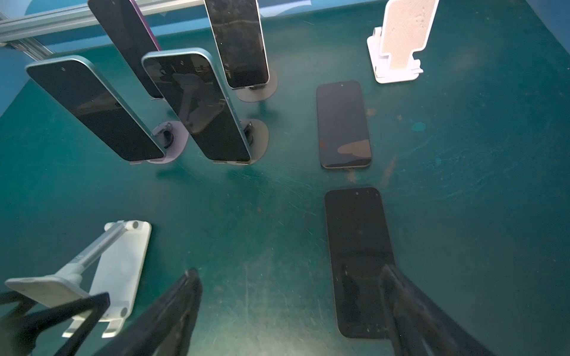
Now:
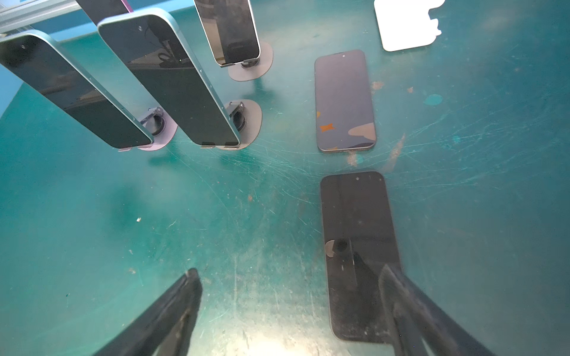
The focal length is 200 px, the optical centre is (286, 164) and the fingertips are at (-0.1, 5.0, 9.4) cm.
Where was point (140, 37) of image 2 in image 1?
[180, 69]
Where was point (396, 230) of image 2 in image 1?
[391, 239]
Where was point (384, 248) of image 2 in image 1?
[382, 254]
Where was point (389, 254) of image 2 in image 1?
[387, 260]
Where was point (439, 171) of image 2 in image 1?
[425, 187]
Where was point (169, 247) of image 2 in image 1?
[181, 257]
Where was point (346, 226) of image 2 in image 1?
[348, 236]
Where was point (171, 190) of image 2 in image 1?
[181, 202]
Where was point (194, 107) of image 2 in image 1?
[215, 128]
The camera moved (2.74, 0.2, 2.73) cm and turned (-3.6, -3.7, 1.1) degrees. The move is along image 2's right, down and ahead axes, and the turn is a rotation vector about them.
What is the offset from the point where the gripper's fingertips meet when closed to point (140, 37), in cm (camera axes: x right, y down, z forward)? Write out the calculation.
In image 1: (180, 69)
Lens distortion: small
Corrected for the turn = (180, 69) rotated by (3.6, 3.7, -1.1) degrees = (191, 58)
Parallax in x = 191 - 140 = 51 px
Pixels from centre = 191 - 286 = -95 px
Depth = (focal length * move right - pixels from centre * move ahead) / parallax = (200 * 2.74 - (-95) * 2.73) / 51 = (548 - (-259.35)) / 51 = 807.35 / 51 = 15.8 cm
Right of the camera ≈ -11.6 cm
Down from the camera ≈ -9.4 cm
Offset = (right, down, depth) - fingertips = (-11.6, -9.4, 15.8) - (-0.1, 5.0, 9.4) = (-11.5, -14.4, 6.4) cm
Would closing now pinch that exact spot? no
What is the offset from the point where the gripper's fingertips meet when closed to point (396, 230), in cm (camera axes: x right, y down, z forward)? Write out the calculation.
In image 1: (391, 239)
Lens distortion: small
Corrected for the turn = (391, 239) rotated by (3.6, 3.7, -1.1) degrees = (407, 225)
Parallax in x = 407 - 396 = 11 px
Pixels from centre = 407 - 286 = 121 px
Depth = (focal length * move right - pixels from centre * move ahead) / parallax = (200 * 2.74 - 121 * 2.73) / 11 = (548 - 330.33) / 11 = 217.67 / 11 = 19.8 cm
Right of the camera ≈ 10.8 cm
Down from the camera ≈ 6.2 cm
Offset = (right, down, depth) - fingertips = (10.8, 6.2, 19.8) - (-0.1, 5.0, 9.4) = (10.9, 1.2, 10.4) cm
Would closing now pinch that exact spot? no
